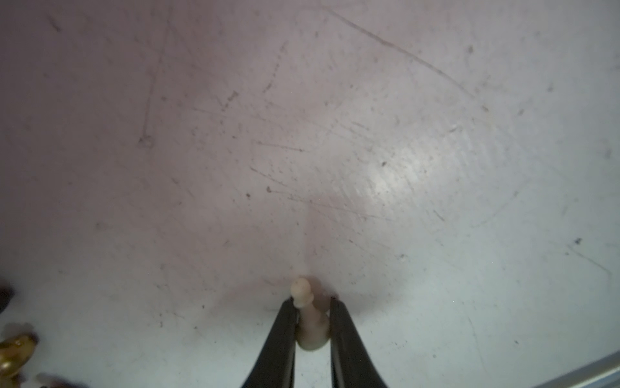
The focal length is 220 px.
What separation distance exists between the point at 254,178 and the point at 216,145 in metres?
0.016

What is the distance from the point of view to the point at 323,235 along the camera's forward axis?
8.5 cm

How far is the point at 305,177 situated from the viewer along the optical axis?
0.255ft

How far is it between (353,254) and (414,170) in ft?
0.125

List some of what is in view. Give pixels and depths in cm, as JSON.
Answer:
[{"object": "cream pawn", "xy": [310, 325], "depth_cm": 9.0}]

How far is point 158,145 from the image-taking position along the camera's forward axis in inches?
2.86

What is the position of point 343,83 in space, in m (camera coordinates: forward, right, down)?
(0.068, 0.010, -0.031)

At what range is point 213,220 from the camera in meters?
0.082

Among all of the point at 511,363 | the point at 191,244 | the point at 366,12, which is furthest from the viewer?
the point at 511,363

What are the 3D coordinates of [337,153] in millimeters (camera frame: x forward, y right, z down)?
(75, 9, -12)

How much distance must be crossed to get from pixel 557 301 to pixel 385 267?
3.26 inches

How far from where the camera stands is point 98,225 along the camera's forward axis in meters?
0.081

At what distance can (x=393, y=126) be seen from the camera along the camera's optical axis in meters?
0.073

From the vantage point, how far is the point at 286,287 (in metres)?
0.092

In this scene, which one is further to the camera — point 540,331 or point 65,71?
point 540,331

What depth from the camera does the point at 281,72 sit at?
0.067 meters

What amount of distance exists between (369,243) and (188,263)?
0.073 m

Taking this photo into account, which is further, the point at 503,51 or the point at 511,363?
the point at 511,363
